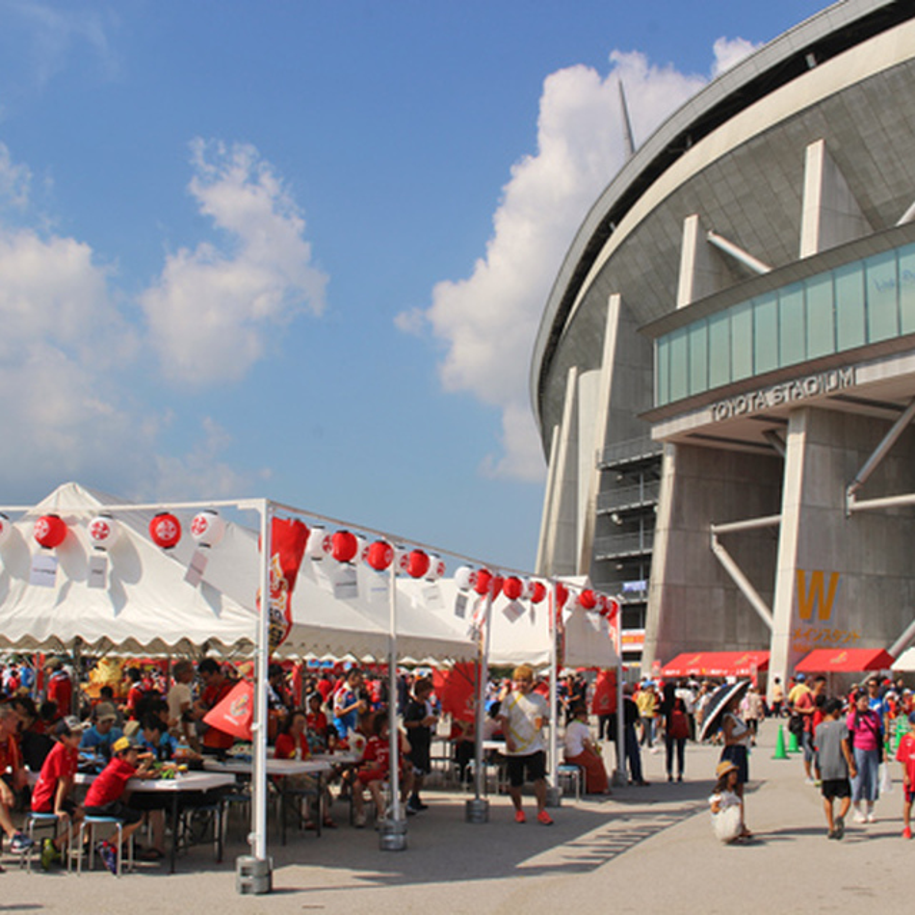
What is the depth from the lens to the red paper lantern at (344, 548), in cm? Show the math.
Edges: (344, 529), (344, 563)
Real size parallel to the image plane ~ 34.4 cm
Size in the image = 563 - 529 = 34 px
Focal length ~ 1120 px
Distance = focal length * real size / size in the image = 1120 * 34.4 / 34 = 1133.2 cm
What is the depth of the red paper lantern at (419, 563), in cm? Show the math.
Edges: (418, 548), (418, 578)
Real size parallel to the image plane ~ 35.8 cm
Size in the image = 578 - 548 = 30 px
Distance = focal length * real size / size in the image = 1120 * 35.8 / 30 = 1336.5 cm
